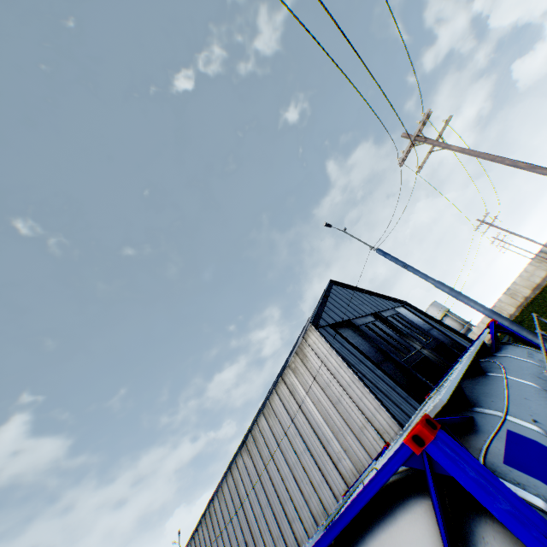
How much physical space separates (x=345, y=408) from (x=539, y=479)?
17157 millimetres

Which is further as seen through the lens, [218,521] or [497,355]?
[218,521]

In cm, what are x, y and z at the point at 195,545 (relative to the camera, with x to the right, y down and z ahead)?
(-903, 3143, 3158)

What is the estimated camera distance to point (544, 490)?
87.0 inches

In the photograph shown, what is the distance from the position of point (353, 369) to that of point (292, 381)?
18.9ft

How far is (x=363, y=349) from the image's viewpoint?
2277 centimetres

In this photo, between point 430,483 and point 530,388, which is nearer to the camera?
point 430,483

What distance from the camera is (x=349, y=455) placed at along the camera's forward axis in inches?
674

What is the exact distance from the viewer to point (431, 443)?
2.11 m

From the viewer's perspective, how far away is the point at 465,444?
275 cm

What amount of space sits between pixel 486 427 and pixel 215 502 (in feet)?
118

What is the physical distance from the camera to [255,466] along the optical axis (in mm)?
24562

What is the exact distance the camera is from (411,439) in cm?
219

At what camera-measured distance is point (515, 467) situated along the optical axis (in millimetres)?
2426

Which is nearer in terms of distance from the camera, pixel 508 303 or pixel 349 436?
pixel 349 436

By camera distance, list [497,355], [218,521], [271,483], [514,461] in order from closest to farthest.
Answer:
[514,461] < [497,355] < [271,483] < [218,521]

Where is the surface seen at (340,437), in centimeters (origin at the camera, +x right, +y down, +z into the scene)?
(437, 1067, 1783)

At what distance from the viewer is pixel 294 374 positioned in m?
22.0

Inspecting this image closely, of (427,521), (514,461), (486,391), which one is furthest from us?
(486,391)

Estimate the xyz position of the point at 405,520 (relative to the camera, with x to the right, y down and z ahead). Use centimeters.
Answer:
(116, 218, 240)

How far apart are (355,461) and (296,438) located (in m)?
5.51

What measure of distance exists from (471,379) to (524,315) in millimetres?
42383

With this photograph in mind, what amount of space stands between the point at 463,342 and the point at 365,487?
1533 inches
